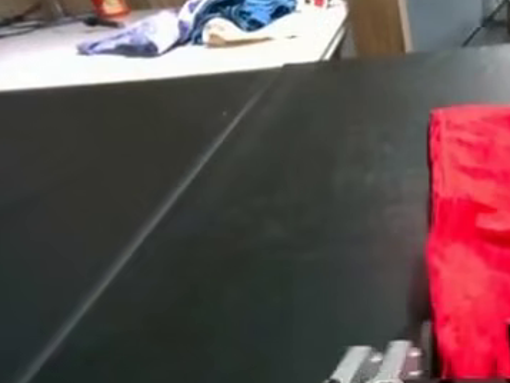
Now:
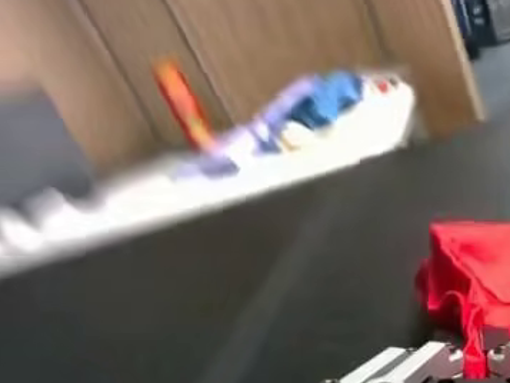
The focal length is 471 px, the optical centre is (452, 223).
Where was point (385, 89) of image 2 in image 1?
[320, 3]
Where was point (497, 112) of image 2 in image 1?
[431, 46]
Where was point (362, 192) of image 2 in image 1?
[285, 97]
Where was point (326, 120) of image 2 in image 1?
[258, 24]
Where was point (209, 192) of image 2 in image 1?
[122, 68]
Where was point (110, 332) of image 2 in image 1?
[34, 183]
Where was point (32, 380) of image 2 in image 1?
out of view
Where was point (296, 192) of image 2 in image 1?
[221, 87]
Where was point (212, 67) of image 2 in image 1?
out of view
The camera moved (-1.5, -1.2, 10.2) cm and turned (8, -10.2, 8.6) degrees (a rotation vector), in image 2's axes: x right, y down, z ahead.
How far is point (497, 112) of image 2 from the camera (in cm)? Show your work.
In image 1: (431, 46)
Lens distortion: small
With the camera's turn undone = (431, 46) rotated by (-8, 10.2, -8.6) degrees = (494, 116)
Shift in y = 116 - 112 = 4 px, too small to triangulate
Depth by eye ≈ 355.2 cm
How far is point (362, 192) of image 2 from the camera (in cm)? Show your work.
In image 1: (285, 97)
Lens distortion: small
With the camera's turn undone = (285, 97) rotated by (-8, 10.2, -8.6) degrees = (366, 188)
Shift in x = 366 - 362 = 4 px, too small to triangulate
Depth by eye ≈ 52.0 cm
